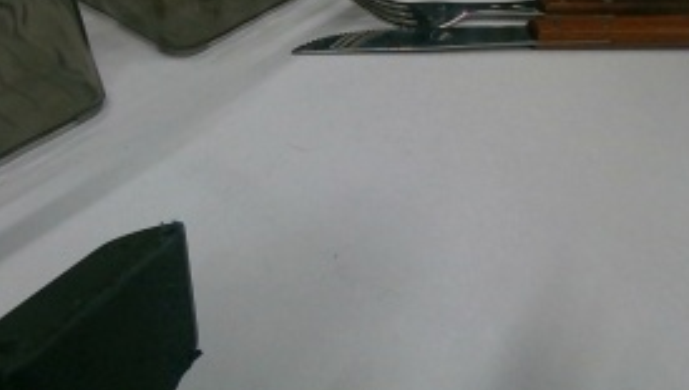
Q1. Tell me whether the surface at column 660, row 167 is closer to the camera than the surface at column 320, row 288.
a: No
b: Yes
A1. a

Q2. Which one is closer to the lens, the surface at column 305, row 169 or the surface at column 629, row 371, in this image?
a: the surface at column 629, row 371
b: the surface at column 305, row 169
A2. a

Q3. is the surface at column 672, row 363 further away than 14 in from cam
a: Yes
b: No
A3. b

